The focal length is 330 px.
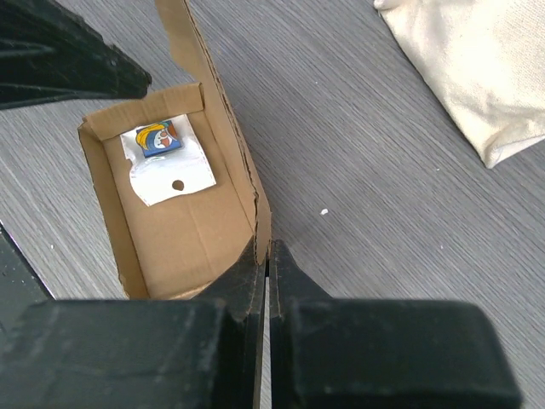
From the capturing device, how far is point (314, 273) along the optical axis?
22.8cm

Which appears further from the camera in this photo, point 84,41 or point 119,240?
point 119,240

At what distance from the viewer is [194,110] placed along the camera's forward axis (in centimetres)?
23.8

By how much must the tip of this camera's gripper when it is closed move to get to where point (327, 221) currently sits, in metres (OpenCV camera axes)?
(0.040, -0.006, 0.082)

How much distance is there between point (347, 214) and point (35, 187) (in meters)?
0.238

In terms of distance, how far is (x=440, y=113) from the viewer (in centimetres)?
23.4

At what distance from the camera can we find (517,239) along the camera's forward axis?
219 mm

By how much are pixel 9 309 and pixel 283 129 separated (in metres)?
0.241

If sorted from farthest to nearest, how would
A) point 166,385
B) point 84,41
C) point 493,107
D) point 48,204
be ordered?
point 48,204
point 493,107
point 84,41
point 166,385

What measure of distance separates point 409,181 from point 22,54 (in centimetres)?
21.7

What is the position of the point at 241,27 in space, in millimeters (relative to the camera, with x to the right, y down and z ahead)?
(-25, -137, 257)

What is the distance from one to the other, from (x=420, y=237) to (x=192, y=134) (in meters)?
0.171

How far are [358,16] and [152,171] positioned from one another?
18.9 cm

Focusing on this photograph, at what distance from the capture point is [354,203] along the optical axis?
0.232 metres

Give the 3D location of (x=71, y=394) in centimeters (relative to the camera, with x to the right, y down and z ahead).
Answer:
(-1.8, 1.7, 2.9)

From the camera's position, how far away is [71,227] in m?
0.248

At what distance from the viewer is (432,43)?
20.8 cm

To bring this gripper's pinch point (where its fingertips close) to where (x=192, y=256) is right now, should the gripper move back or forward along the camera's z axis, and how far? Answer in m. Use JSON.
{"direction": "forward", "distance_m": 0.069}

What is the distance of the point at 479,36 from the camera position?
7.12 inches

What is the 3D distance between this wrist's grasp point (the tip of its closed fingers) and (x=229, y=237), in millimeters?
76

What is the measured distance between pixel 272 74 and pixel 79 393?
0.815ft

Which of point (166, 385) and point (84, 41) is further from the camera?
point (84, 41)

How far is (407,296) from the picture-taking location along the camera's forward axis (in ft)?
0.723

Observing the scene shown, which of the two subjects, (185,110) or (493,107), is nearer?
(493,107)

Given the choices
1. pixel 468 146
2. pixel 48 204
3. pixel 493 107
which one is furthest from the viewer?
pixel 48 204

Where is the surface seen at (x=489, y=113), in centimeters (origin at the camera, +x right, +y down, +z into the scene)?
(13.3, -5.6, 20.4)

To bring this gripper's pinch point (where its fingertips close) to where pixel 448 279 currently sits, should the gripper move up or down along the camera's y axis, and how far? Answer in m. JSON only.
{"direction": "down", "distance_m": 0.032}
